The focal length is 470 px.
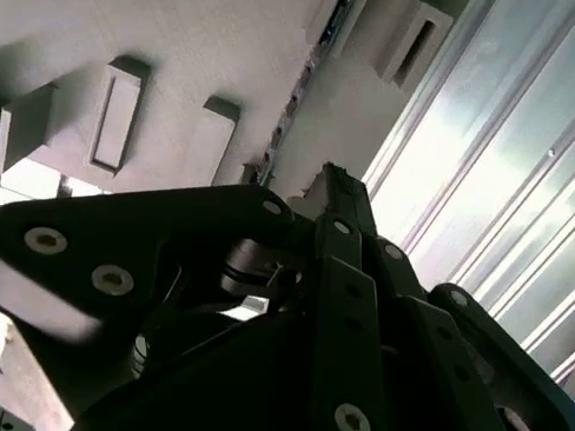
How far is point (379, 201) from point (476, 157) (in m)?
0.057

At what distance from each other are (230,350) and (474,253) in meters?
0.238

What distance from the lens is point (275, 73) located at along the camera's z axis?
22.6 cm

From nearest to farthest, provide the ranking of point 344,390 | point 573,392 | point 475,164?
point 344,390 < point 475,164 < point 573,392

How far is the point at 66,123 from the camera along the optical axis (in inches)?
9.65

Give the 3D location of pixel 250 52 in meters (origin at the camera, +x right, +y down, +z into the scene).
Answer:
(-0.017, -0.077, 0.222)

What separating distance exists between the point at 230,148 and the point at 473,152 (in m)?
0.129

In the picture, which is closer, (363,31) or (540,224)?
(363,31)

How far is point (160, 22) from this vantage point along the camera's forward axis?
0.217 metres

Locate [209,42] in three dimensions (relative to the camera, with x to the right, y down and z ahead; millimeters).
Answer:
(-36, -80, 221)

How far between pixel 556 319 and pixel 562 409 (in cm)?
24.8

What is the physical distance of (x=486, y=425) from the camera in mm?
72

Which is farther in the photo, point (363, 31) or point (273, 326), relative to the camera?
point (363, 31)

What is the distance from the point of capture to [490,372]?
10.4 centimetres

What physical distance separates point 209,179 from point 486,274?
180 mm

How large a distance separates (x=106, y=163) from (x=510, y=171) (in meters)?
0.216

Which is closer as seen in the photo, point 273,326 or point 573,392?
point 273,326

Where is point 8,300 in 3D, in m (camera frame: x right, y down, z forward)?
(-0.043, 0.013, 0.072)

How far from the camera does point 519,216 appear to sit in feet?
0.871

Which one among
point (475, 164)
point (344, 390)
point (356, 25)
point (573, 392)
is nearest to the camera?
point (344, 390)

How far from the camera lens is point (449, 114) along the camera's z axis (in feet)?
0.779

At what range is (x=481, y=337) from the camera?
10.9cm

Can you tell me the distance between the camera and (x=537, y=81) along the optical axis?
0.227 m
